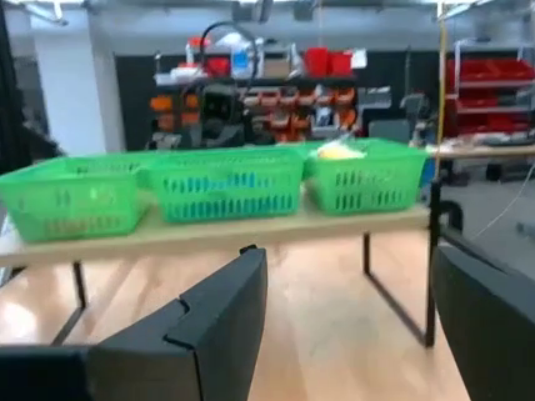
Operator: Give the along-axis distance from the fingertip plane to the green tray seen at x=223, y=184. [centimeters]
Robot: About 25.9 cm.
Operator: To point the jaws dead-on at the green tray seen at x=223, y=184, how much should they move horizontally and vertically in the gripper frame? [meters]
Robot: You'd move 0.092 m to the left and 0.067 m down.
